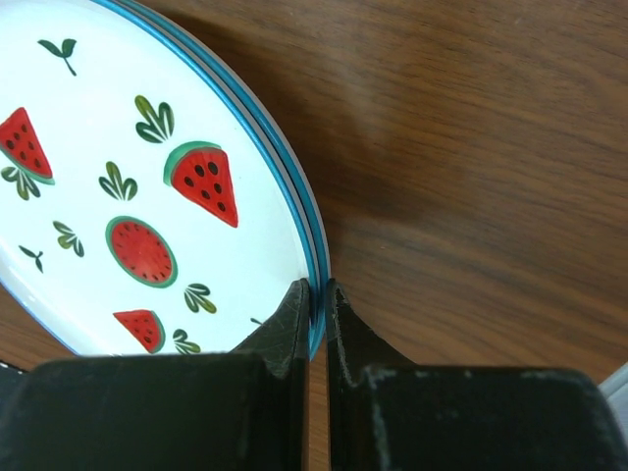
Question: What's the distance to the surface at x=563, y=302 from the camera position? No need to be exact. Reply in plain English.
Answer: Estimated at 18cm.

Question: Depth of the watermelon plate at x=119, y=177 from the viewer? No need to be exact. Reply in plain English.
Answer: Around 17cm.

Question: Need depth of the surface at x=590, y=47 from the camera. No need to be exact. Reply in plain English.
Answer: I'd estimate 13cm.

